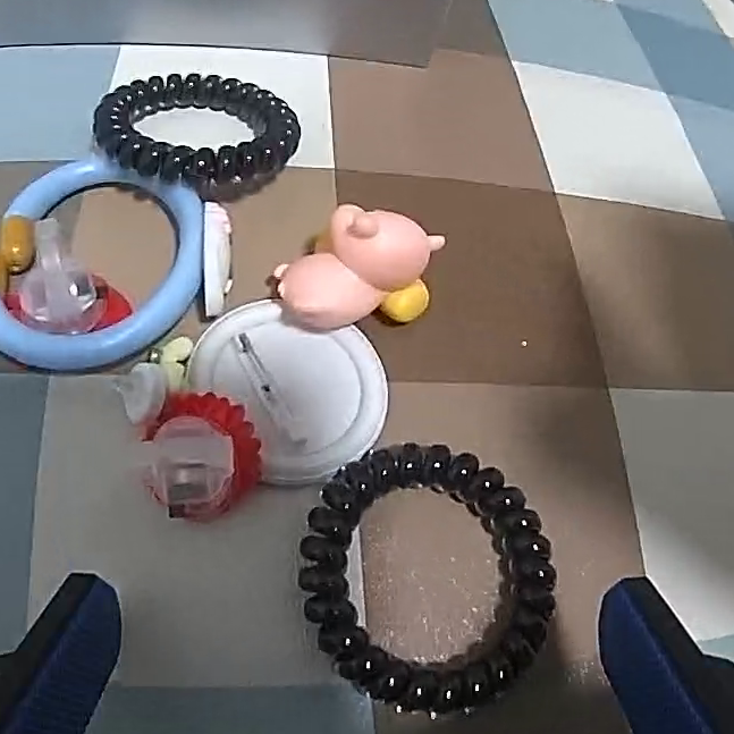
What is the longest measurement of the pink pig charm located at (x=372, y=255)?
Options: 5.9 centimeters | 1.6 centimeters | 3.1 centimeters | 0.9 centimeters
3.1 centimeters
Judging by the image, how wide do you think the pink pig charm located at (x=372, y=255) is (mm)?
19 millimeters
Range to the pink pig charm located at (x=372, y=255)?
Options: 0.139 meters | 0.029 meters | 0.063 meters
0.139 meters
